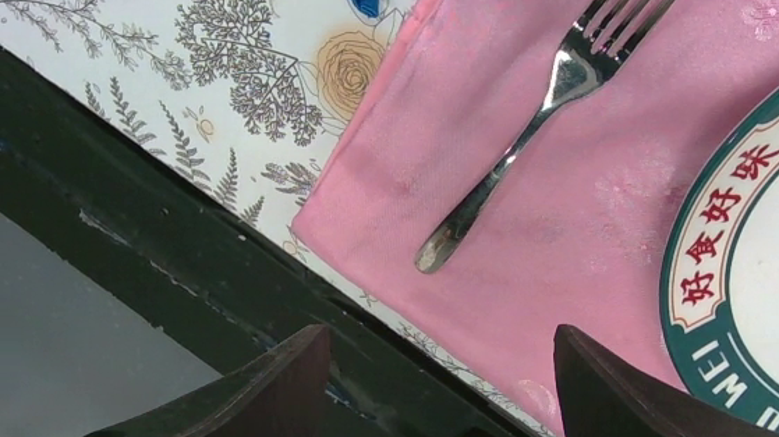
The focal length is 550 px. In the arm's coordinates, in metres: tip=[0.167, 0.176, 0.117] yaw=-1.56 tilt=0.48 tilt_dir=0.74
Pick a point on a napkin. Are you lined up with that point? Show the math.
Napkin: pixel (566, 242)
Where the gripper would land: (521, 200)
Error right in the image ≈ 0.020 m
Error up in the image ≈ -0.017 m
Image right, in the arm's axes = (cos(yaw), sin(yaw)) = (cos(-1.56), sin(-1.56)) = (0.011, -1.000)
Image up, in the arm's axes = (-sin(yaw), cos(yaw)) = (1.000, 0.011)
Move = error right × image right + error up × image up = 0.020 × (0.011, -1.000) + (-0.017) × (1.000, 0.011) = (-0.017, -0.020) m
Target = tip + move = (0.167, 0.176) + (-0.017, -0.020) = (0.150, 0.156) m
Length of the move = √((-0.017)² + (-0.020)²) = 0.026 m
Lined up (within 0.02 m)? 0.026 ≥ 0.02, so no
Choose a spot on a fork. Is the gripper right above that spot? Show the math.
Fork: pixel (588, 61)
Where the gripper would land: (521, 200)
Error right in the image ≈ 0.021 m
Error up in the image ≈ 0.058 m
Image right, in the arm's axes = (cos(yaw), sin(yaw)) = (cos(-1.56), sin(-1.56)) = (0.011, -1.000)
Image up, in the arm's axes = (-sin(yaw), cos(yaw)) = (1.000, 0.011)
Move = error right × image right + error up × image up = 0.021 × (0.011, -1.000) + 0.058 × (1.000, 0.011) = (0.058, -0.020) m
Target = tip + move = (0.167, 0.176) + (0.058, -0.020) = (0.225, 0.156) m
Length of the move = √(0.058² + (-0.020)²) = 0.061 m
Lined up (within 0.02 m)? 0.061 ≥ 0.02, so no
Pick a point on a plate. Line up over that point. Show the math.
Plate: pixel (776, 267)
Where the gripper would land: (521, 200)
Error right in the image ≈ 0.100 m
Error up in the image ≈ -0.012 m
Image right, in the arm's axes = (cos(yaw), sin(yaw)) = (cos(-1.56), sin(-1.56)) = (0.011, -1.000)
Image up, in the arm's axes = (-sin(yaw), cos(yaw)) = (1.000, 0.011)
Move = error right × image right + error up × image up = 0.100 × (0.011, -1.000) + (-0.012) × (1.000, 0.011) = (-0.011, -0.100) m
Target = tip + move = (0.167, 0.176) + (-0.011, -0.100) = (0.156, 0.076) m
Length of the move = √((-0.011)² + (-0.100)²) = 0.101 m
Already lined up (within 0.02 m)? 0.101 ≥ 0.02, so no
